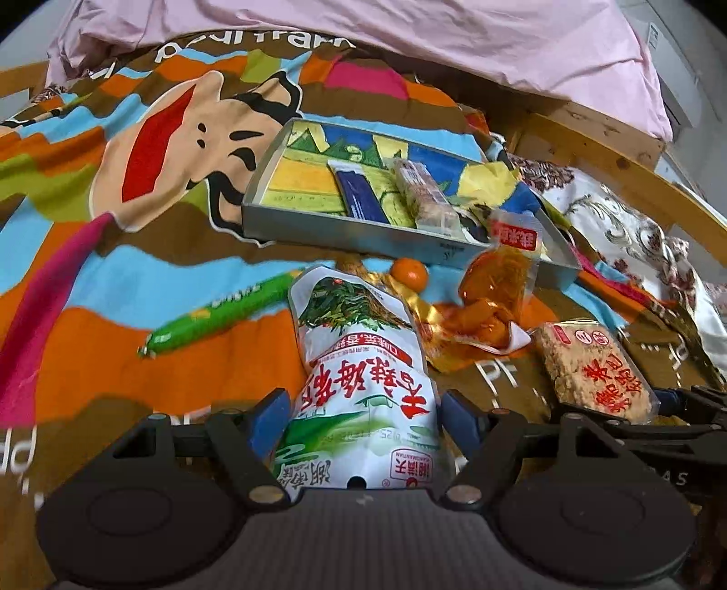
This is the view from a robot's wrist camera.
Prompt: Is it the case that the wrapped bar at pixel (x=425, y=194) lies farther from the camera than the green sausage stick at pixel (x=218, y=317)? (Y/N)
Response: Y

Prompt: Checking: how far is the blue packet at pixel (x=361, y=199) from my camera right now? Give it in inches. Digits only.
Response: 13.4

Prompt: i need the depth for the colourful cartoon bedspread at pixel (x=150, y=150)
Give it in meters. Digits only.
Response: 0.274

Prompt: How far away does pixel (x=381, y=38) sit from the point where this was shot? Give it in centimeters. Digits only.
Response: 50.2

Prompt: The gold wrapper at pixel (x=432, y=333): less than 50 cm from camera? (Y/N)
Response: Y

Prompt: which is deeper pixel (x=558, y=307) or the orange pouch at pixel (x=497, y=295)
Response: pixel (x=558, y=307)

